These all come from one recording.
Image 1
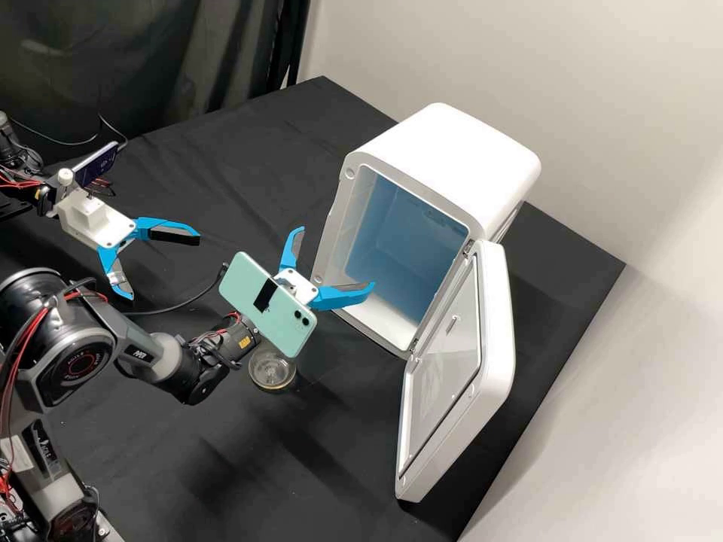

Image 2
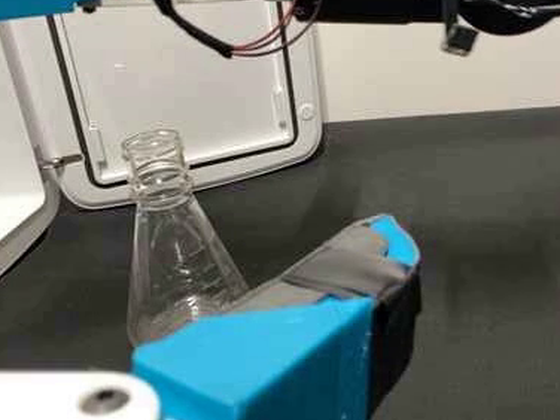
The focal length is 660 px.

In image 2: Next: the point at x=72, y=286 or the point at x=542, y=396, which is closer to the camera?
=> the point at x=542, y=396
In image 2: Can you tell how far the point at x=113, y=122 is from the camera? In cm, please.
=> about 61.8 centimeters
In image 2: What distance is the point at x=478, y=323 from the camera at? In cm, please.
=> about 39.8 centimeters
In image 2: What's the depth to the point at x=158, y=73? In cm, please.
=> about 61.4 centimeters
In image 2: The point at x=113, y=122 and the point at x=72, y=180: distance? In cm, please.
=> about 6.6 centimeters
